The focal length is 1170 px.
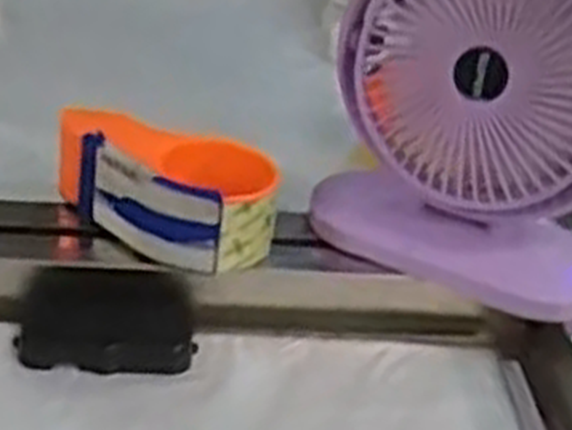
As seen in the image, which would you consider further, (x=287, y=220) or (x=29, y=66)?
(x=29, y=66)

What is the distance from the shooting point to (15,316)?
0.767 m

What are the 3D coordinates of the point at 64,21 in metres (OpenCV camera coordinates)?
(-0.220, -0.192, 1.151)

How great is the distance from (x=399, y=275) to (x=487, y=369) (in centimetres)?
8.1

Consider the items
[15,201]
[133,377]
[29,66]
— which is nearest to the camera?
[133,377]

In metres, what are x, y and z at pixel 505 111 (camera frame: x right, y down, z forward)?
(0.134, -0.063, 0.732)

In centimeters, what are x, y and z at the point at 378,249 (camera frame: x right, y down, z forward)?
(6.2, 2.3, 79.8)

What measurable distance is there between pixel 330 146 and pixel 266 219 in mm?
233

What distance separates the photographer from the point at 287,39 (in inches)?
48.09

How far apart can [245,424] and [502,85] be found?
0.257 m

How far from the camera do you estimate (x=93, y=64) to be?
1125mm

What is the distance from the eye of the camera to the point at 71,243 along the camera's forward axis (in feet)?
2.579

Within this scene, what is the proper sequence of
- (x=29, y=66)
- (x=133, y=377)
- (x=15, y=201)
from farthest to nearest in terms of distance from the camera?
(x=29, y=66) → (x=15, y=201) → (x=133, y=377)

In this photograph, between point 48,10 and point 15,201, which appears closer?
point 15,201

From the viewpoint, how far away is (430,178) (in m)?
0.758

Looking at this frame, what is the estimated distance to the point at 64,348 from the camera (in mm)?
708

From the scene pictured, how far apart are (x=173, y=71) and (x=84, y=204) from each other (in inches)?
15.73

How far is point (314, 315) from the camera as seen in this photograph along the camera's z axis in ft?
2.609

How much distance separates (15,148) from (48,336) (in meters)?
0.348

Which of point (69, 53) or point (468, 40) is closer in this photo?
point (468, 40)

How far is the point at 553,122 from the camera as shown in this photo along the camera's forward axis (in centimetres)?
72.4

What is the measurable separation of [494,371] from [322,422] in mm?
130

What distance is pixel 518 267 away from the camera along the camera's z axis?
30.28 inches
